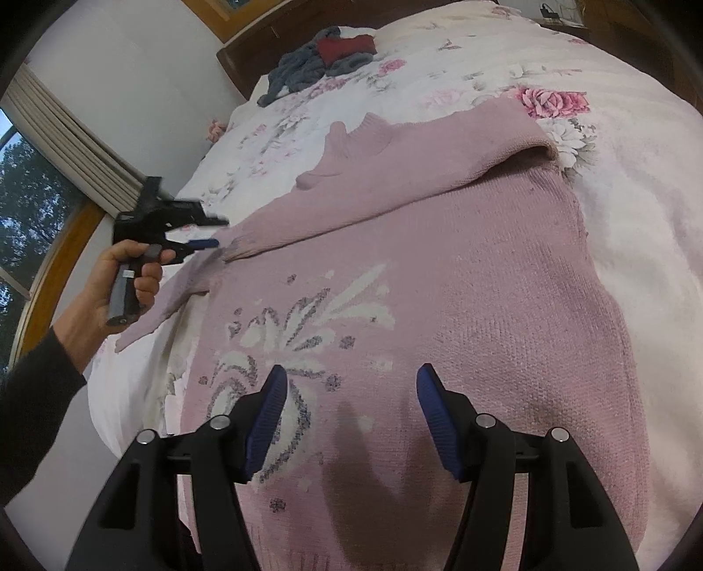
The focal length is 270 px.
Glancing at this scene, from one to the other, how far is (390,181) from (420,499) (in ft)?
0.959

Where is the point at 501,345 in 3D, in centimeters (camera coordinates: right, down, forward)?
(8.6, 2.7, 13.7)

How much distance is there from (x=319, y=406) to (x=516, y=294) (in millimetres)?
155

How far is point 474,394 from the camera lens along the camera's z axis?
0.133 metres

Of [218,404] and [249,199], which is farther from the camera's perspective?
[249,199]

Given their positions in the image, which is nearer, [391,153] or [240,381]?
[240,381]

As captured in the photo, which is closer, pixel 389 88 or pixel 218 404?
pixel 218 404

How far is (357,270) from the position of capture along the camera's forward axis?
236 millimetres

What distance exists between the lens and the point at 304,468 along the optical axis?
0.166 m

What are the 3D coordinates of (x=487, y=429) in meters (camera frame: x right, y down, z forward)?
(0.042, 0.040, 0.069)

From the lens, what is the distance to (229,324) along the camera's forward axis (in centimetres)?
29.8

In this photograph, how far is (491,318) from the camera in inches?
5.83

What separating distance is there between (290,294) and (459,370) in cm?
18.4

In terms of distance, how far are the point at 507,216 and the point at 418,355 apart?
0.126 m

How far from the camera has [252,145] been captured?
2.357 ft

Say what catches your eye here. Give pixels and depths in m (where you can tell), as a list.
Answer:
- wooden headboard (246,48)
- window (27,211)
- flowered bedsheet (637,220)
- cuff (233,251): 0.386 m
- pink knitted sweater (462,286): 0.171 m

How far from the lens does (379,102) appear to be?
44.9 cm

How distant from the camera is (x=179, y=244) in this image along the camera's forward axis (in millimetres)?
339
